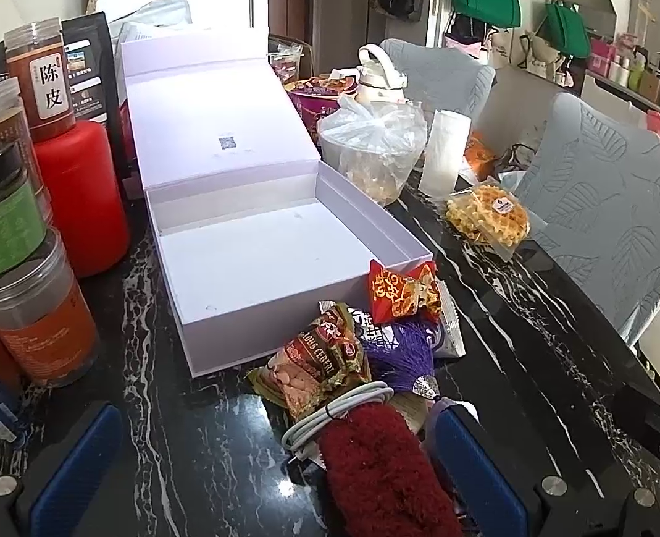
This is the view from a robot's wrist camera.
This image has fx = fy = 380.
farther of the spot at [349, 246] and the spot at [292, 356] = The spot at [349, 246]
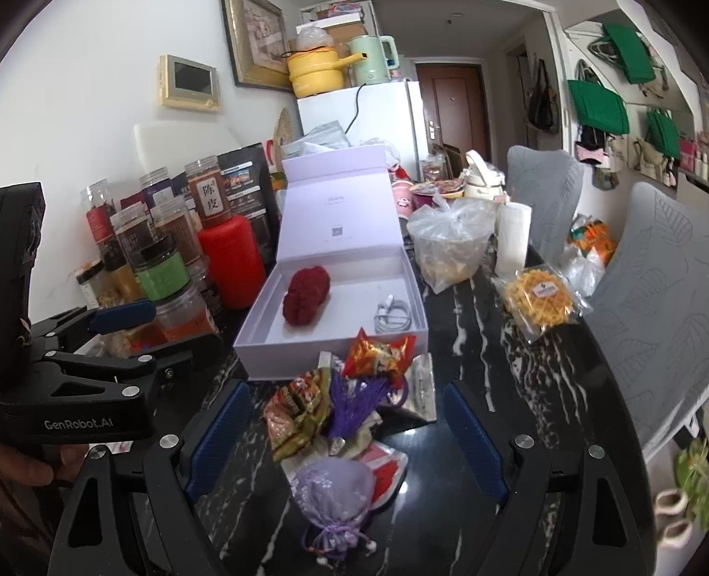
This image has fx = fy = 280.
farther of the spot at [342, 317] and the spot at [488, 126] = The spot at [488, 126]
